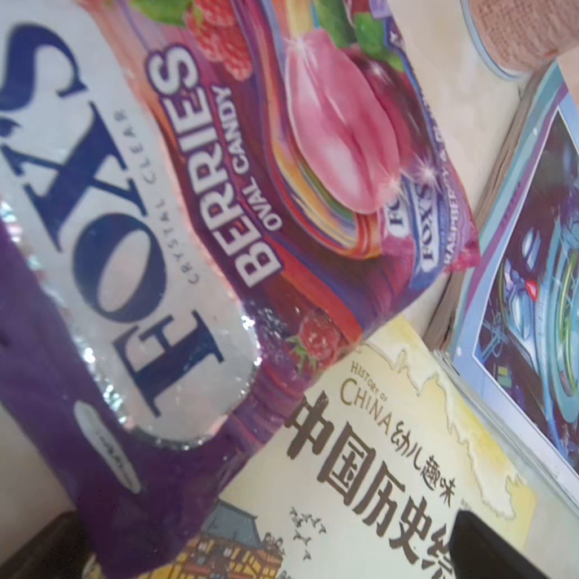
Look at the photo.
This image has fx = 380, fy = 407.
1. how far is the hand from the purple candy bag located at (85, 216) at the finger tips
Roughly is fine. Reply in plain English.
The distance separating the purple candy bag located at (85, 216) from the fingertips is 3 in.
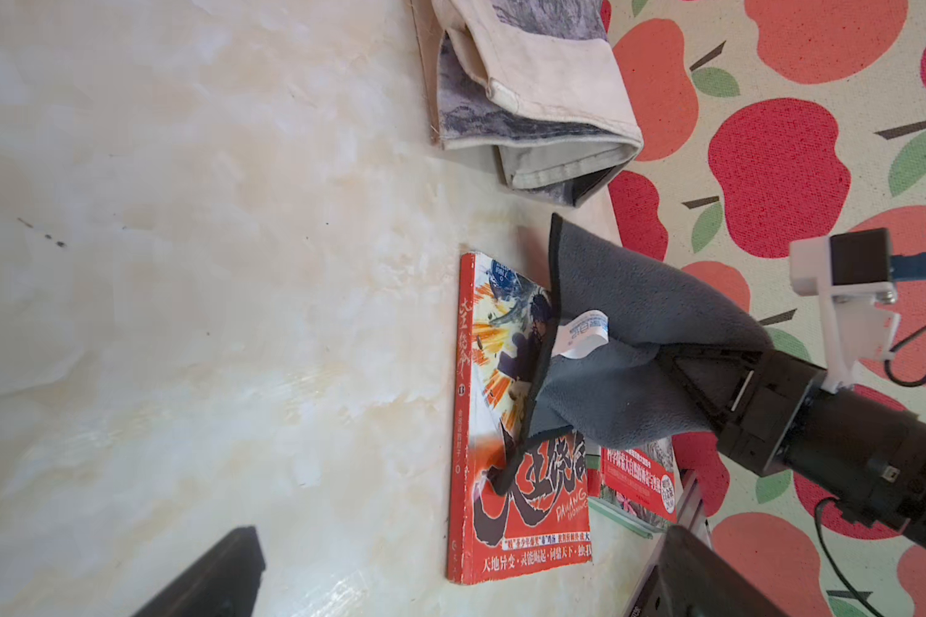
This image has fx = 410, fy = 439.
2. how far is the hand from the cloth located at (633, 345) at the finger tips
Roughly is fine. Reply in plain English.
The distance separating the cloth located at (633, 345) from the fingertips is 11 in.
